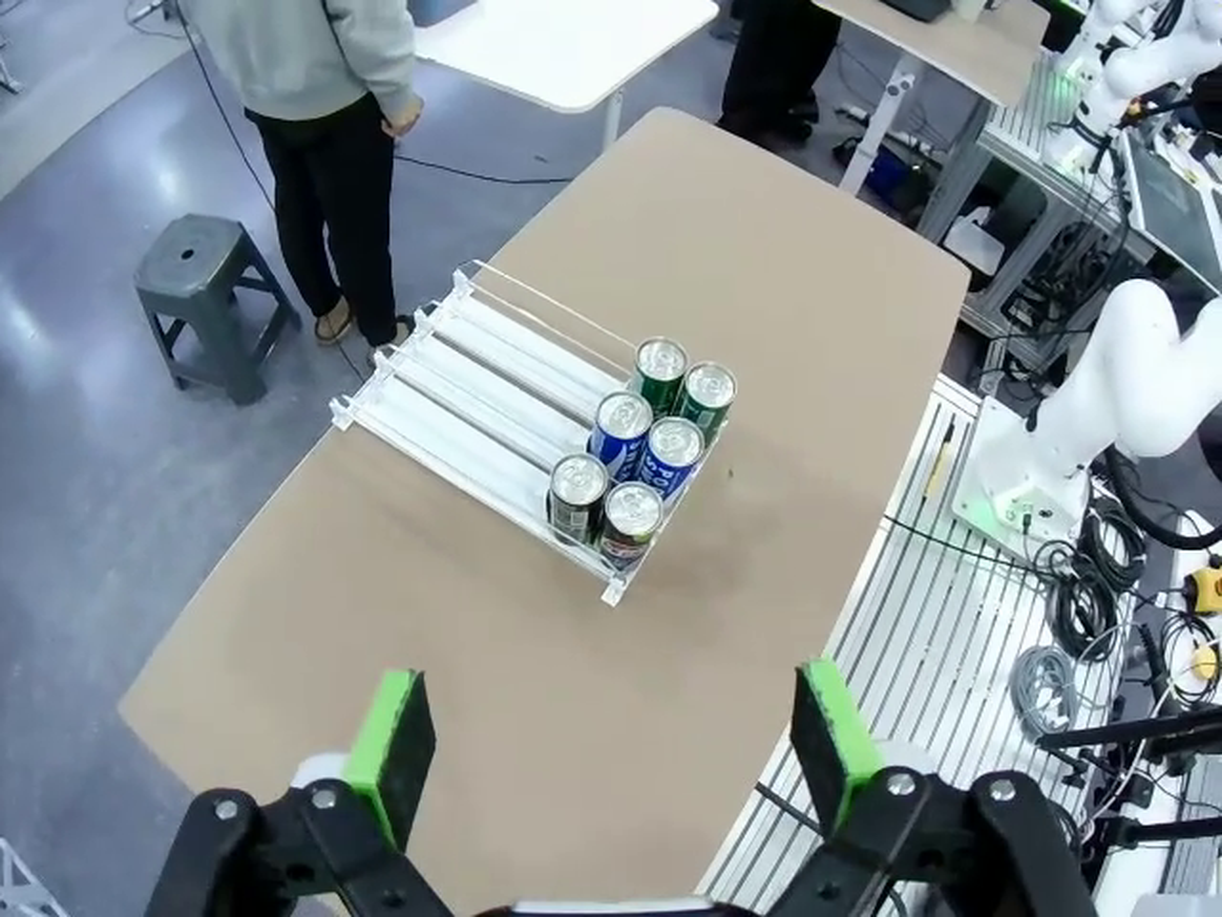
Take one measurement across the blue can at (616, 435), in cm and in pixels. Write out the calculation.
Physical size: about 4.7 cm
Opposite edges: (594, 429), (643, 442)
Apparent size = sqrt((643 - 594)^2 + (442 - 429)^2) = 51 px
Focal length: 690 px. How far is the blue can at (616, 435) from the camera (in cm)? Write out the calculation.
Depth = focal length * physical size / apparent size = 690 * 4.7 / 51 = 63.6 cm
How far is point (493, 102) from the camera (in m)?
2.371
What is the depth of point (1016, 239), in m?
2.043
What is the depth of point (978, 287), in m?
2.015
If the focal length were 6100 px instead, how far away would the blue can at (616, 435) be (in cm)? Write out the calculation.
Depth = focal length * physical size / apparent size = 6100 * 4.7 / 51 = 562.2 cm
